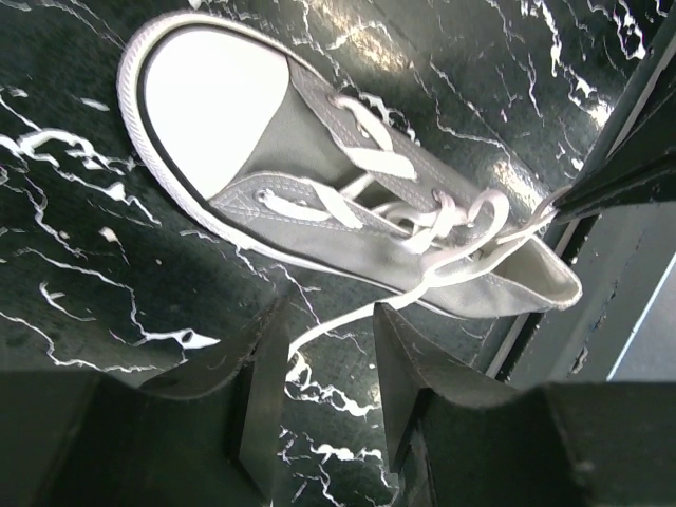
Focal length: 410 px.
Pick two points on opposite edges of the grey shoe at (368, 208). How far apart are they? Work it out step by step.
Physical span ≈ 24.5 cm
Opposite edges: (120, 65), (543, 310)
Span in the image = sqrt((543 - 120)^2 + (310 - 65)^2) = 489 px
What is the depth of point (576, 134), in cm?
31.3
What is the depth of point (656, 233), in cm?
37.3
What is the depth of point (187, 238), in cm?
21.2
